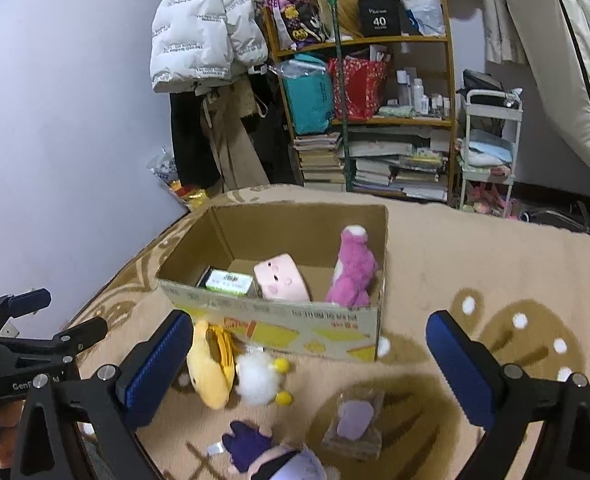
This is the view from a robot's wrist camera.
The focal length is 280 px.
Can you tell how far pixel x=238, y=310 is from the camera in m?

0.261

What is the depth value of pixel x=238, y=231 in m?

0.397

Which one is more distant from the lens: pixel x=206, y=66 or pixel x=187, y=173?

pixel x=187, y=173

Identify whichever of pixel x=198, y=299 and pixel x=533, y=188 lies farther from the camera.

pixel x=533, y=188

